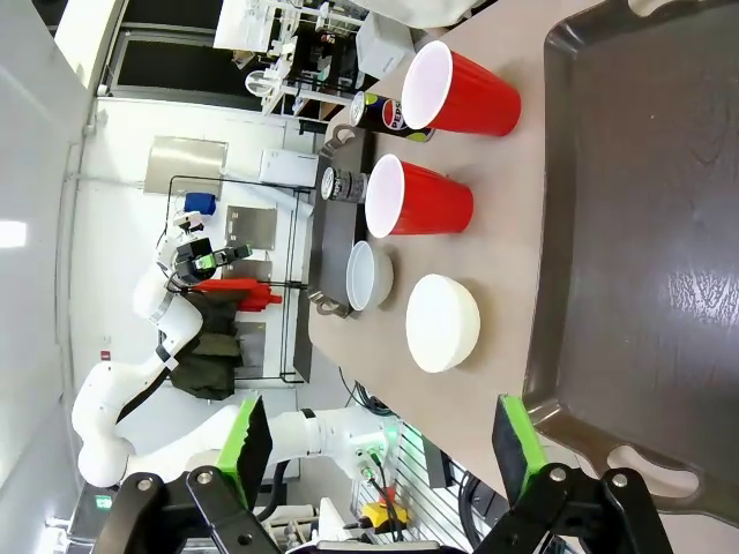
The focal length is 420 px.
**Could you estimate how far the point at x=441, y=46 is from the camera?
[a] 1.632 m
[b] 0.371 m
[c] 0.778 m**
[b] 0.371 m

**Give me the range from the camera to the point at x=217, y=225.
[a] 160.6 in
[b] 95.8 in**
[a] 160.6 in

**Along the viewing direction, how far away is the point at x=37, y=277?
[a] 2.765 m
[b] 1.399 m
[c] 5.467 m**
[a] 2.765 m

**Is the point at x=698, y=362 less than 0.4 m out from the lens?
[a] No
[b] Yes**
[b] Yes

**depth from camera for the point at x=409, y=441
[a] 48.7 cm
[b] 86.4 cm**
[b] 86.4 cm

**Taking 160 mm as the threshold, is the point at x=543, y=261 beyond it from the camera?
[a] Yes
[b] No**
[a] Yes

